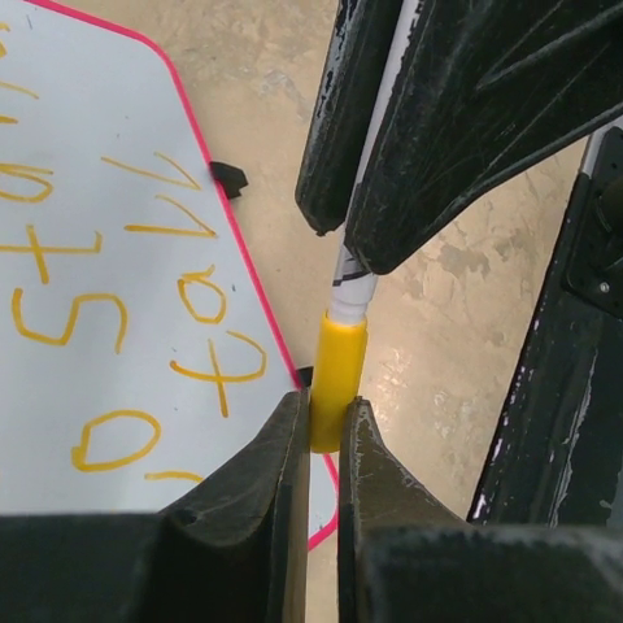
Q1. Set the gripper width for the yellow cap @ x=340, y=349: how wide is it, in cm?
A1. 1.1cm

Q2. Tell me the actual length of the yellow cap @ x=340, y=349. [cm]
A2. 3.1cm

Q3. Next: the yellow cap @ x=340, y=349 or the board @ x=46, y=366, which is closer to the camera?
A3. The yellow cap

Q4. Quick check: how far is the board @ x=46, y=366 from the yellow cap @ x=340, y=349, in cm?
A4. 16.9cm

